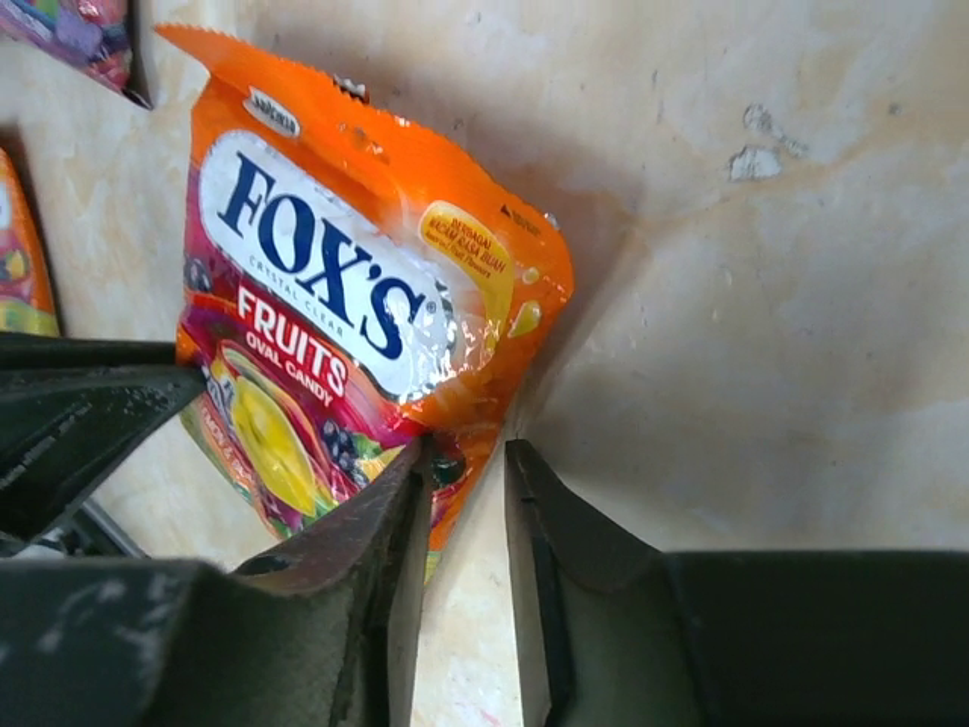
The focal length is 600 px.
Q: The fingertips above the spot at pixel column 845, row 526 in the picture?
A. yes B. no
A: A
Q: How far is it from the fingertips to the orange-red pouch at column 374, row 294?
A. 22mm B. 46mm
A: B
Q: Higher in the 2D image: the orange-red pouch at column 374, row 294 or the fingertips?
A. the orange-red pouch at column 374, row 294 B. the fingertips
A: A
